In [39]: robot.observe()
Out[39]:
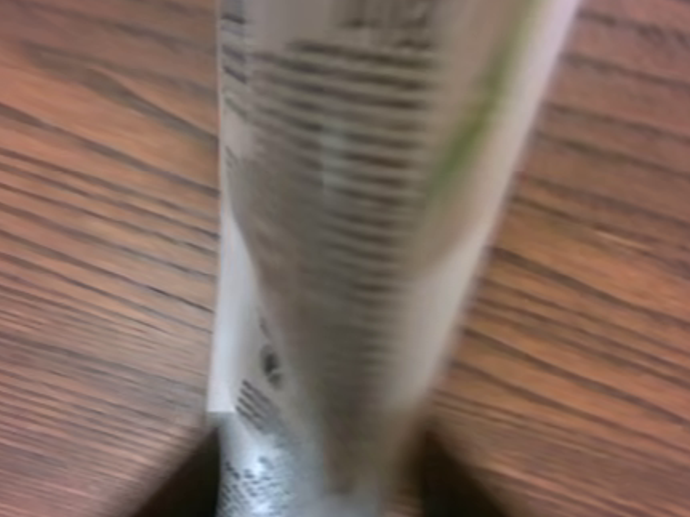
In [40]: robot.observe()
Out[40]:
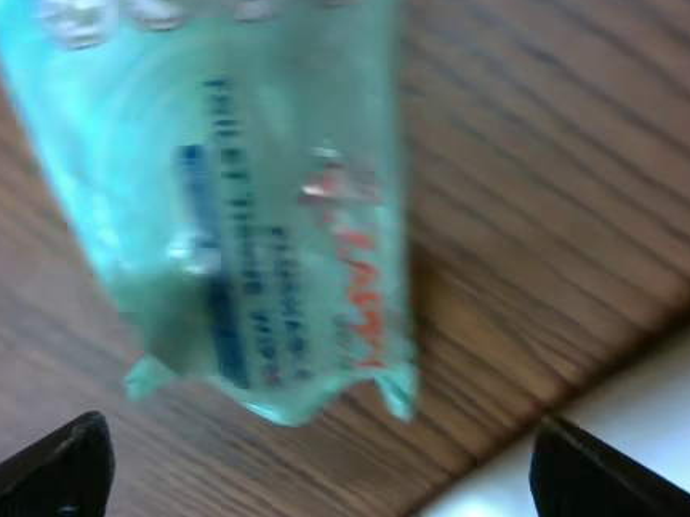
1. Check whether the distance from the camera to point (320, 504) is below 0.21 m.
yep
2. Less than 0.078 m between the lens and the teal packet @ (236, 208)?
nope
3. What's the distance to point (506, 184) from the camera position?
0.127 m
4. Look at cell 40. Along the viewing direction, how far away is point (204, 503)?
0.159 m
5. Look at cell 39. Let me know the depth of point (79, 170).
0.108 m
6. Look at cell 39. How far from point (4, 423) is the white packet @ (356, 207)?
0.119 m
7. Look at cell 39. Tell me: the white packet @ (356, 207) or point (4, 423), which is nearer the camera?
the white packet @ (356, 207)
